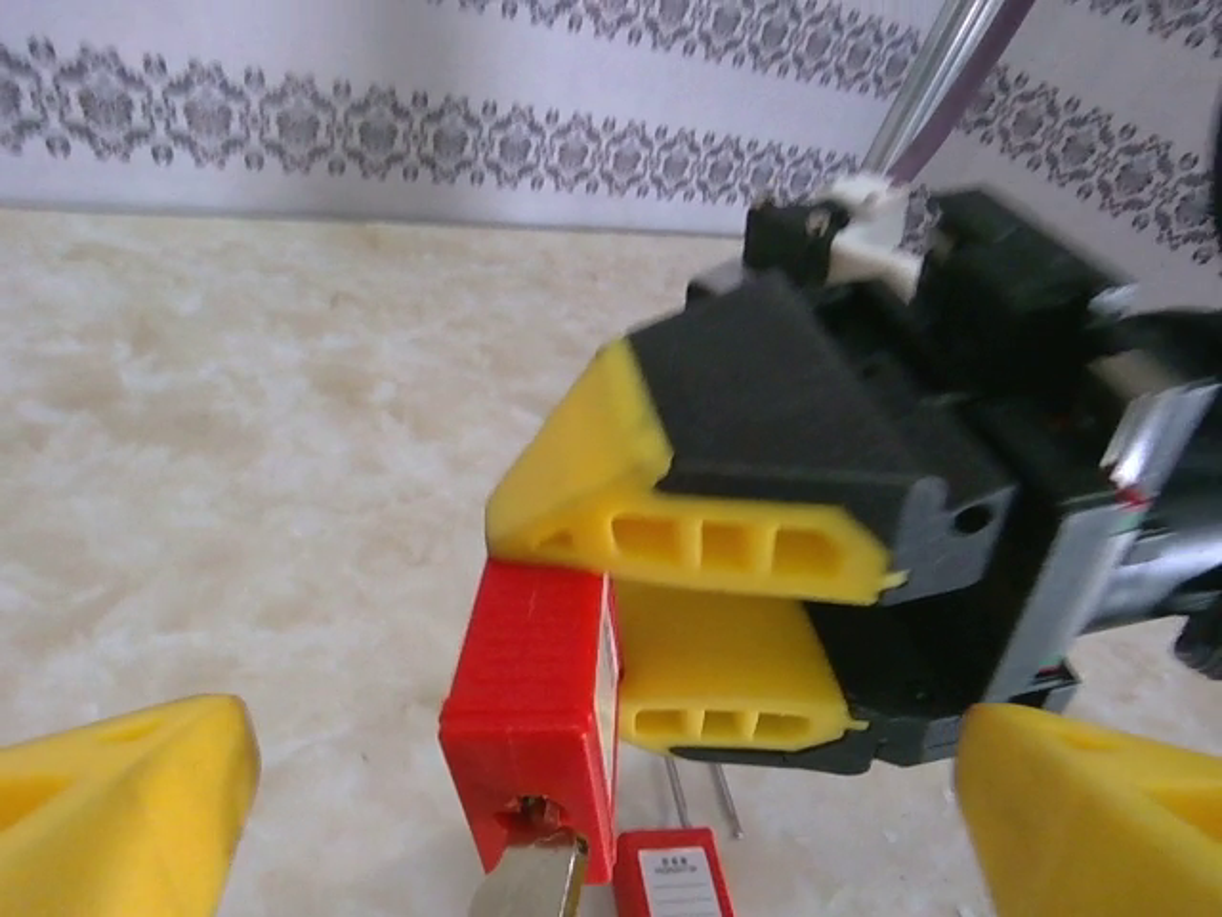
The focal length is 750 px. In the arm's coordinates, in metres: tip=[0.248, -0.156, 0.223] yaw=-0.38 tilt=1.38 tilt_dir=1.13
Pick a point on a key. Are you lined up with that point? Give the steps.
Key: pixel (527, 887)
Spot straight below the gripper: (586, 770)
Offset right in the image ≈ -0.004 m
Offset up in the image ≈ -0.010 m
Image right, in the arm's axes = (cos(yaw), sin(yaw)) = (cos(-0.38), sin(-0.38)) = (0.929, -0.371)
Image up, in the arm's axes = (-sin(yaw), cos(yaw)) = (0.371, 0.929)
Move = offset right · image right + offset up · image up = -0.004 · (0.929, -0.371) + (-0.010) · (0.371, 0.929) = (-0.007, -0.008) m
New position = tip + move = (0.248, -0.156) + (-0.007, -0.008) = (0.241, -0.164) m
Length of the move = √((-0.007)² + (-0.008)²) = 0.011 m
Lined up (within 0.02 m)? 0.011 < 0.02, so yes
